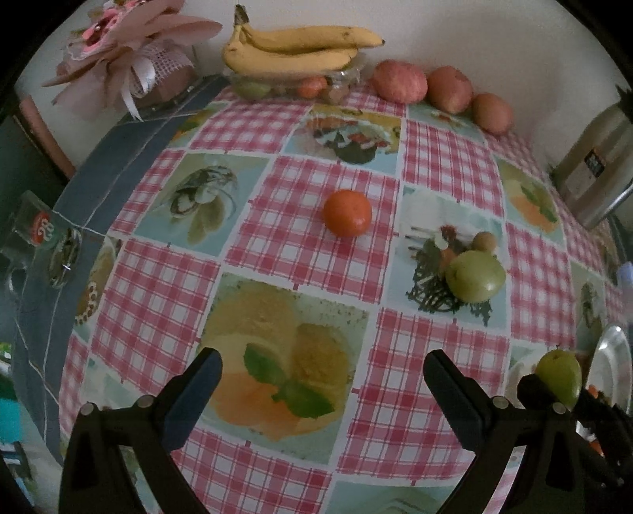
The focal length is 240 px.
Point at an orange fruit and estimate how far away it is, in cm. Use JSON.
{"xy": [346, 209], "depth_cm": 16.2}
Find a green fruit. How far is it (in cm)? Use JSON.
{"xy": [475, 275], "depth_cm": 14.1}
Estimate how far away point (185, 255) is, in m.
0.181
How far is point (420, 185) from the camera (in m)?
0.207
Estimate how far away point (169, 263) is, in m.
0.179
